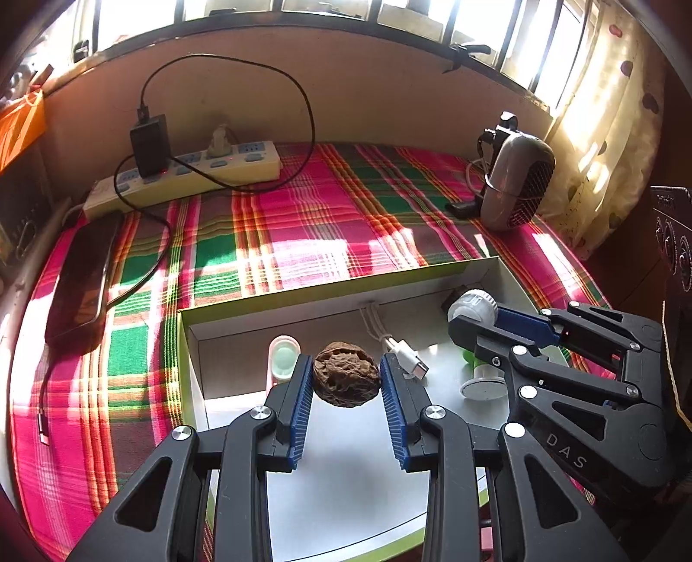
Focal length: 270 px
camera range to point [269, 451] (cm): 7
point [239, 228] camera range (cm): 22
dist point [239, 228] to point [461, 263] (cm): 19
